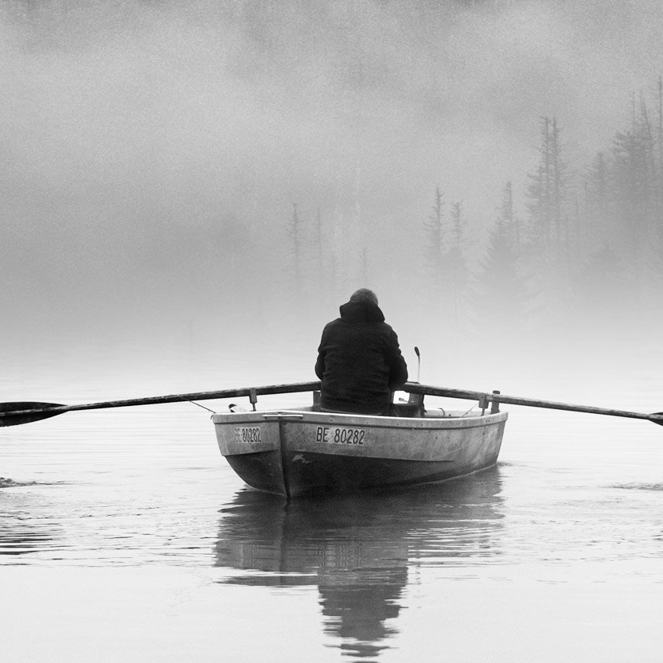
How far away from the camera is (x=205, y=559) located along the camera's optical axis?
37.6 feet

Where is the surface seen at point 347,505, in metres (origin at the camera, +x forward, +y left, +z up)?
(15.09, -0.16, -1.78)

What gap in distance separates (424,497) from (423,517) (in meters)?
1.86

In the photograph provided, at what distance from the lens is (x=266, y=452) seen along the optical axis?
15129mm

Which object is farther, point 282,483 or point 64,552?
point 282,483

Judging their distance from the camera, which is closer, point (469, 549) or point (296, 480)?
point (469, 549)

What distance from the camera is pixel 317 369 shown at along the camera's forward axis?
16.2 meters

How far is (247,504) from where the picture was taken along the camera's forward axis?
51.0 feet

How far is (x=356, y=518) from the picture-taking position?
14.1 metres

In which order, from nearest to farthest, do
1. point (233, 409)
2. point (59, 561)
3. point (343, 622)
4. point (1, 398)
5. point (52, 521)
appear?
point (343, 622)
point (59, 561)
point (52, 521)
point (233, 409)
point (1, 398)

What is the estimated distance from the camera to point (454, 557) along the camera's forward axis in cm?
1141

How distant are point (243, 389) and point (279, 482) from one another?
197 cm

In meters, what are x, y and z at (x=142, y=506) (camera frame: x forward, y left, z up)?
(15.14, 1.94, -1.79)

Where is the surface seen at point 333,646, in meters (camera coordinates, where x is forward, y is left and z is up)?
(8.17, -0.01, -1.74)

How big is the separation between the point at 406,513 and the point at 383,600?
4.89 meters

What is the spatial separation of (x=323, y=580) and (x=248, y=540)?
2357 mm

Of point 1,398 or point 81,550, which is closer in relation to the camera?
point 81,550

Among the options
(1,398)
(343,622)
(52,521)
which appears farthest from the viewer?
(1,398)

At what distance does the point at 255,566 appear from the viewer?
11.1 metres

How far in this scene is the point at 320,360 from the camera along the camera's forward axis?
53.1ft

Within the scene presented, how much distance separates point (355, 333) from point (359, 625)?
7.16m

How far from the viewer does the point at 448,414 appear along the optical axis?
20229mm

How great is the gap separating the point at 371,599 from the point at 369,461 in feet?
19.2
